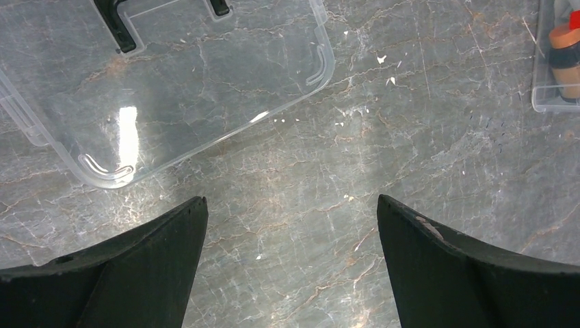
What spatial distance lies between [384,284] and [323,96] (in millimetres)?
235

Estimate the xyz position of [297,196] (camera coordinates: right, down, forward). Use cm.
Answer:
(0.2, 3.0, 28.7)

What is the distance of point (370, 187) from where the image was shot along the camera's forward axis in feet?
1.040

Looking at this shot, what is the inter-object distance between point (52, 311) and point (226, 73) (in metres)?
0.213

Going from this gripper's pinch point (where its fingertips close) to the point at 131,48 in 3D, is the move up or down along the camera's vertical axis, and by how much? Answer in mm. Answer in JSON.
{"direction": "up", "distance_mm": 96}

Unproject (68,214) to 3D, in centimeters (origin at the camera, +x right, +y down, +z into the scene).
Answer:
(-17.0, 3.8, 22.0)

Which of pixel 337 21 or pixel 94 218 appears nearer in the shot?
pixel 94 218

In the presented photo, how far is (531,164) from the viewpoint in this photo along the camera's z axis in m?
0.412

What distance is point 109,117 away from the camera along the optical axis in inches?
8.56

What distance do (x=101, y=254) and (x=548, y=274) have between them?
9.8cm

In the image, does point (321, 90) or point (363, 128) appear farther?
point (363, 128)

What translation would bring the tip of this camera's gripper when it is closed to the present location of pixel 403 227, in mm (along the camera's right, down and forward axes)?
(43, 5, -37)

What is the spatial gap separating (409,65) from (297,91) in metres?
0.128

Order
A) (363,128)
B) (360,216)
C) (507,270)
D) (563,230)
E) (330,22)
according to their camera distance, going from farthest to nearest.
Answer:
(563,230)
(360,216)
(363,128)
(330,22)
(507,270)

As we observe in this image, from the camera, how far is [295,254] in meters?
0.299

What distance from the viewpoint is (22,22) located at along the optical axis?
0.190 m

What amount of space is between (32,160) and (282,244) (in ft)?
0.684

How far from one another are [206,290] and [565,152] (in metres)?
0.531

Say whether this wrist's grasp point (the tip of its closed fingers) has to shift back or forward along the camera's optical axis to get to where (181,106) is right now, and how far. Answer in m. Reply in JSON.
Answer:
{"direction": "forward", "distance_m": 0.085}

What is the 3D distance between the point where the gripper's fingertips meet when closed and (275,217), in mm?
138

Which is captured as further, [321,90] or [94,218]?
[321,90]

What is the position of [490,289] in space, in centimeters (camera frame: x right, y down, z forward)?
(4.2, 2.7, 6.3)

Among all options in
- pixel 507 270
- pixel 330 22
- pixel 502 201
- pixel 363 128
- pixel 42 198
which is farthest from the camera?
pixel 502 201

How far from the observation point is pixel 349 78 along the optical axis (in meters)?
0.283

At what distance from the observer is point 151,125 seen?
0.229 metres

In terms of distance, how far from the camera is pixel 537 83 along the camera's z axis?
0.380 meters

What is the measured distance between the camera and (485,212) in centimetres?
39.5
